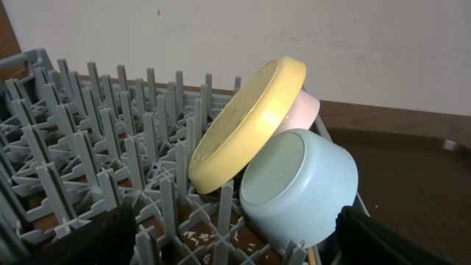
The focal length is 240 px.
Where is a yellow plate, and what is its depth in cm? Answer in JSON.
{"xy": [246, 121], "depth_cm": 19.5}
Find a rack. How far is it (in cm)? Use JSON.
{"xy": [87, 147], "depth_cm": 25.7}
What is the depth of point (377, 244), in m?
0.07
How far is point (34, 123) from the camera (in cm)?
32.1
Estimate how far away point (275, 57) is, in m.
0.56
